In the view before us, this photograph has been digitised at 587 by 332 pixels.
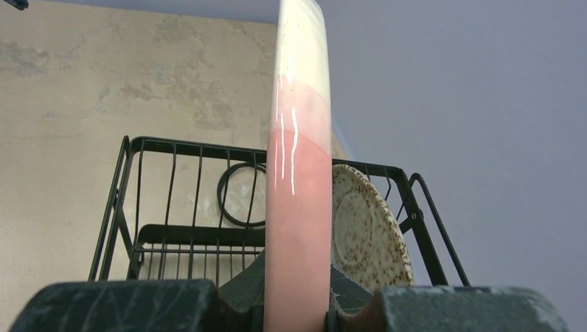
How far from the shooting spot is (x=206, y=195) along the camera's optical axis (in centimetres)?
53.0

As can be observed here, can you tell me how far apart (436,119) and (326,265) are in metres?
0.50

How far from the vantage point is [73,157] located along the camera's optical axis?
49.9 cm

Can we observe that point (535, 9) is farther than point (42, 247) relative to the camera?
No

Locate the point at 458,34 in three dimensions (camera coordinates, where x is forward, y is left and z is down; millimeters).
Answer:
(461, -241, -192)

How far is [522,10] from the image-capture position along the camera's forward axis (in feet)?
1.26

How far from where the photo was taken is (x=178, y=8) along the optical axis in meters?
0.81

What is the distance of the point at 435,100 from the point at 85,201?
0.55 metres

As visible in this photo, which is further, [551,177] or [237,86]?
[237,86]

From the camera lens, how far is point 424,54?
517 mm

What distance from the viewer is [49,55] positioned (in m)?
0.61

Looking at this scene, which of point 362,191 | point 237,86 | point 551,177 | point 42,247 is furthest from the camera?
point 237,86

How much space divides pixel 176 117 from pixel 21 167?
9.62 inches

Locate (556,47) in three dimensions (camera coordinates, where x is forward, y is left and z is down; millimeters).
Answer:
(357, -301, -135)

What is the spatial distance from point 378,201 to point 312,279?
0.574 feet

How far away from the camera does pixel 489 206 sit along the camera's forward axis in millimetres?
437

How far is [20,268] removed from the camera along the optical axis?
393 mm

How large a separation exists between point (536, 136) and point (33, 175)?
2.227ft

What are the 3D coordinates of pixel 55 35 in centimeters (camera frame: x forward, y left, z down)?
(64.3, 47.4, -26.1)

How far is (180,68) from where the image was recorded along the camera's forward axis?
0.69 m

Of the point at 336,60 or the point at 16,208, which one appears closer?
the point at 16,208

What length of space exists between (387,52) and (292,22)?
55.8 cm

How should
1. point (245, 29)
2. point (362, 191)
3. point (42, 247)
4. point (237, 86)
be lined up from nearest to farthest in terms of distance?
1. point (362, 191)
2. point (42, 247)
3. point (237, 86)
4. point (245, 29)
